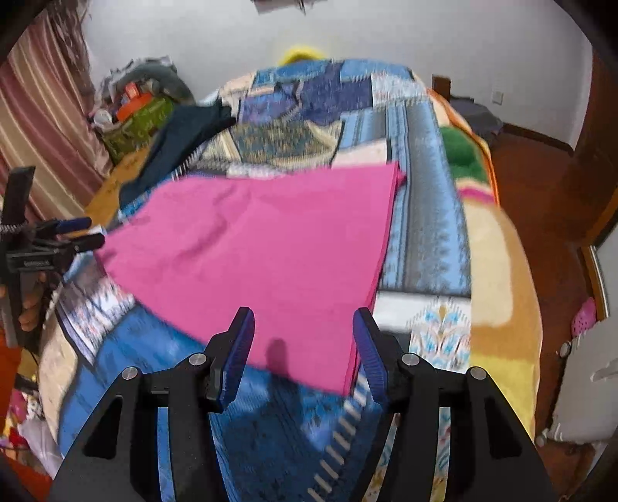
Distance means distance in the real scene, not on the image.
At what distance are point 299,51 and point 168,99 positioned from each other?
994mm

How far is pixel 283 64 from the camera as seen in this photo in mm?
1102

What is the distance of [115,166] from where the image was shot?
1364 mm

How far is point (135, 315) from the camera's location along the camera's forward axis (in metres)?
0.158

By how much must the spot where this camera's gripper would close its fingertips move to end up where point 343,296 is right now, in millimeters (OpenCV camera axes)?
(29, -7, 39)

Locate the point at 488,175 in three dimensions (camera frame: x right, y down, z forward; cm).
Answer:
(25.1, -10.8, 23.6)

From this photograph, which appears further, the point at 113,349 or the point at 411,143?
the point at 411,143

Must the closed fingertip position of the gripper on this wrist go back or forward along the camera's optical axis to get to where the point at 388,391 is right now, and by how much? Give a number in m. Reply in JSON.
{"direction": "back", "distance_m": 0.065}

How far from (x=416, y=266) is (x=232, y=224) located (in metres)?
0.182

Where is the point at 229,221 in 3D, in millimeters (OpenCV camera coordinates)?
(-78, -36, 246)

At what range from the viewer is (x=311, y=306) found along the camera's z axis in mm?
167

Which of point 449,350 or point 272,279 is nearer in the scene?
point 449,350

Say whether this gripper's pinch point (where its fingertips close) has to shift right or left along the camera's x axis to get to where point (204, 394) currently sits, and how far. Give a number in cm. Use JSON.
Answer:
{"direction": "left", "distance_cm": 3.2}

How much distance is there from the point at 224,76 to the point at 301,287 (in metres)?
1.695

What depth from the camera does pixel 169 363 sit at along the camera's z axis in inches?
5.27

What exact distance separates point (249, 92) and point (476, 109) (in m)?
1.240

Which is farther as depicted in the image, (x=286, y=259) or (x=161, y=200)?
(x=161, y=200)

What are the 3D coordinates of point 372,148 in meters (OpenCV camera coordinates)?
(0.108, -0.165, 0.331)

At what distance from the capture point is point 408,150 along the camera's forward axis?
0.294 meters

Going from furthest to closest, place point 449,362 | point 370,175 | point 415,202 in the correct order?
point 370,175 → point 415,202 → point 449,362

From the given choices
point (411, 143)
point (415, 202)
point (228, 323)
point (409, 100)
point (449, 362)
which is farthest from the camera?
point (409, 100)

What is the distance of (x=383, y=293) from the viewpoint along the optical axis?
0.169 m

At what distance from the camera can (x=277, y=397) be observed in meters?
0.124

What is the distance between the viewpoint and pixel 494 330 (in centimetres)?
12.3

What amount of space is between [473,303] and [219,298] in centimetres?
19.1

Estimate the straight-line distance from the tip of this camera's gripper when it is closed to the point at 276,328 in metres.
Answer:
0.036

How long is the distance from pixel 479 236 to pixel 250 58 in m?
1.607
